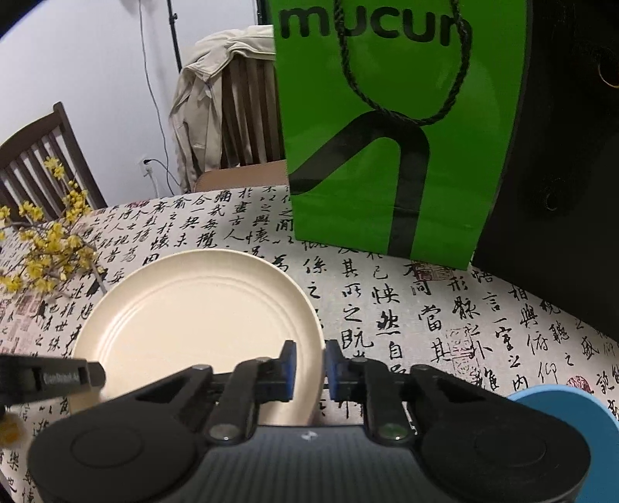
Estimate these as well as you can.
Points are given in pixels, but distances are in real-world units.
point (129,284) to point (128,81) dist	1432 millimeters
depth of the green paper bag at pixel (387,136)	184 millimeters
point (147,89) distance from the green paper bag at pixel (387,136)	1572 millimeters
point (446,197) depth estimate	205 millimeters
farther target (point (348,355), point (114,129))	point (114,129)
